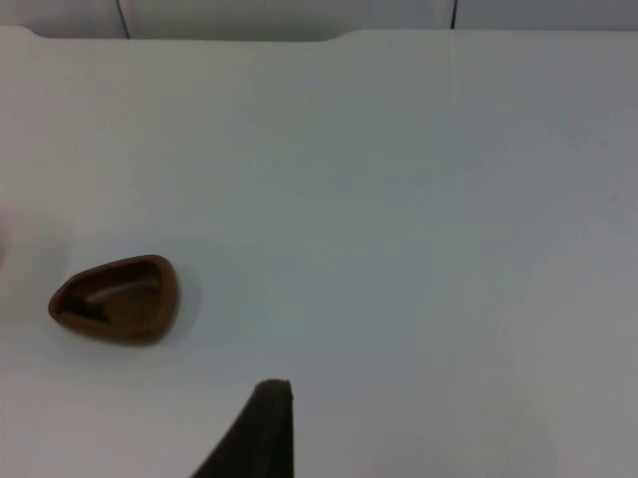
**What distance separates the spot at (x=114, y=272) from the camera (centimeters)?**
Roughly 47 cm

**How far is the spot at (x=461, y=268) from where the picture was taken (centimeters)?**
Roughly 49 cm

**Distance from camera to the spot at (x=235, y=431): does it exceed 13 cm? (Y/N)**
N

**Looking at this photo, would you say the spot at (x=629, y=69) is nearer to the camera than the spot at (x=122, y=190)? (Y/N)**
N

**Find the distance between the spot at (x=620, y=245) and the camera. I need it in centimeters.**
Roughly 50 cm

**Report the depth value at the spot at (x=128, y=327). I need it in centimeters.**
Roughly 45 cm

**Between the spot at (x=620, y=245) and the spot at (x=235, y=431), how far is it (centimeters)?**
Roughly 48 cm

